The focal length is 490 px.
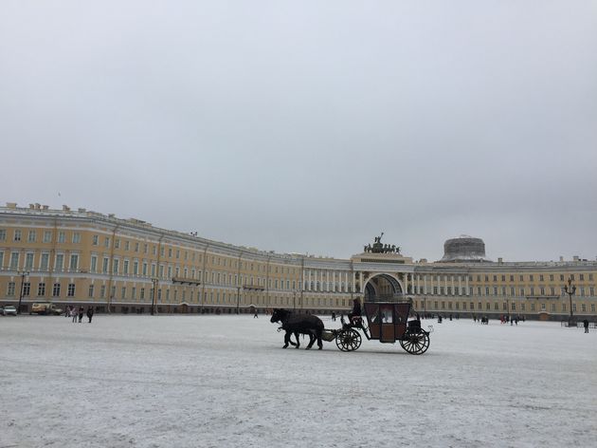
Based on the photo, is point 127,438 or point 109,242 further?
point 109,242

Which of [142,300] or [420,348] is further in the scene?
[142,300]

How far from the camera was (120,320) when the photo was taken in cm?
4628

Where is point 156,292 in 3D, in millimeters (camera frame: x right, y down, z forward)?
(-21350, 10353, 73938)

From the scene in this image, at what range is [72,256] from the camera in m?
63.6

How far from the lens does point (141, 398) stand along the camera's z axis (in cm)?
953

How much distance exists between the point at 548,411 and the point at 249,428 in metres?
5.73

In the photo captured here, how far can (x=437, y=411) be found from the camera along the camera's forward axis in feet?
29.6

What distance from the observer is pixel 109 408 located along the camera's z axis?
28.2 feet

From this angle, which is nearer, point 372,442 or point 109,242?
point 372,442

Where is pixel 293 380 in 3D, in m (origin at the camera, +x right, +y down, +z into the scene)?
(-0.13, 3.85, 12.13)

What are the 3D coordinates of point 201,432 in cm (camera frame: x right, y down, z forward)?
(-145, 311, 732)

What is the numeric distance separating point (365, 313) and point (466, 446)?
1403 cm

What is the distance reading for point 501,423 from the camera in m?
8.25

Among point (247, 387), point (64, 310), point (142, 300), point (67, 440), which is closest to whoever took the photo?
point (67, 440)

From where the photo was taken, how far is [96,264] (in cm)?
6462

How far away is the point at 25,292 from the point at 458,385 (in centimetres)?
6249

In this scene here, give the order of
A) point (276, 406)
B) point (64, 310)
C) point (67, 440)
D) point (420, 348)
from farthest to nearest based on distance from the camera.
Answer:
point (64, 310) → point (420, 348) → point (276, 406) → point (67, 440)

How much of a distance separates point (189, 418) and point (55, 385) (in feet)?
13.7

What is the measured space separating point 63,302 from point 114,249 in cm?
966

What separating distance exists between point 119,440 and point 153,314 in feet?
203

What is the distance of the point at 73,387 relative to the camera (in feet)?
34.0

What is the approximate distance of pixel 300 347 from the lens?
872 inches
